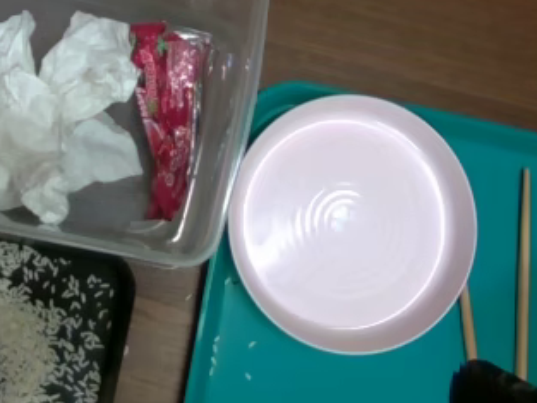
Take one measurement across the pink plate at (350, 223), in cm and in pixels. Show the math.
Physical span ≈ 18.5 cm
Opposite edges: (352, 96), (352, 352)
Span in pixels = 352 - 96 = 256 px
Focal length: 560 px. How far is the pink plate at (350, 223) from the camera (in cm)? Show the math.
Depth = focal length * physical span / span in pixels = 560 * 18.5 / 256 = 40.5 cm
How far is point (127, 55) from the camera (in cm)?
37.7
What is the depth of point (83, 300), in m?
0.39
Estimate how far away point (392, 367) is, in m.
0.41
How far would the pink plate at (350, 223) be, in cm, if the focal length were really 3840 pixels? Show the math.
Depth = focal length * physical span / span in pixels = 3840 * 18.5 / 256 = 277.5 cm
